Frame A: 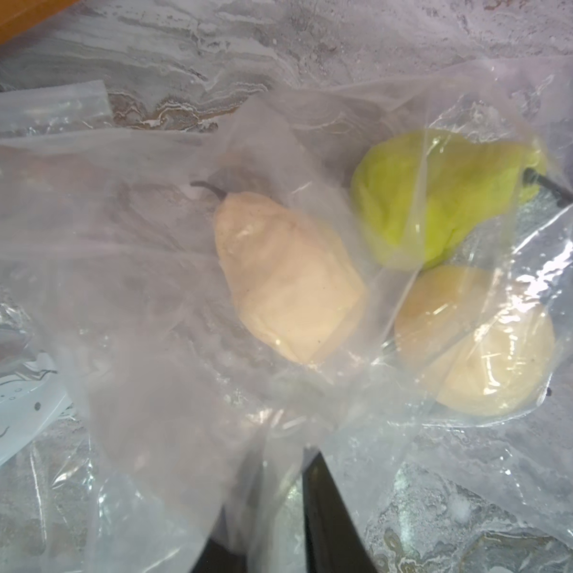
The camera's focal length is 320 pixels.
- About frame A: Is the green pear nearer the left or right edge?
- right
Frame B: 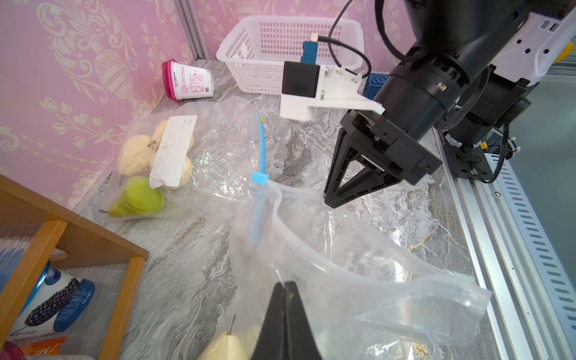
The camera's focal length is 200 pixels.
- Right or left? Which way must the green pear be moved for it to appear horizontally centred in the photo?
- right
